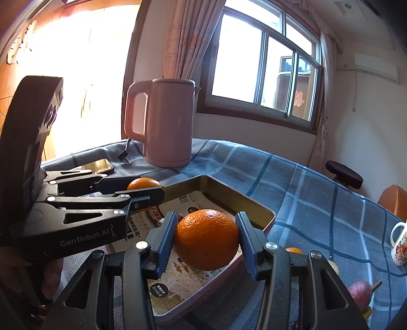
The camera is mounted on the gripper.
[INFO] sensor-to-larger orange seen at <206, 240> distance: 9 cm
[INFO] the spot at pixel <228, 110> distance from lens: 118 cm
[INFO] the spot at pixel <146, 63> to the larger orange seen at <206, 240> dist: 112 cm
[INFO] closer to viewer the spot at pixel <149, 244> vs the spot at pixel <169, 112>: the spot at pixel <149, 244>
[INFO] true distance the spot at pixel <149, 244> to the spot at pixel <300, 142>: 212 cm
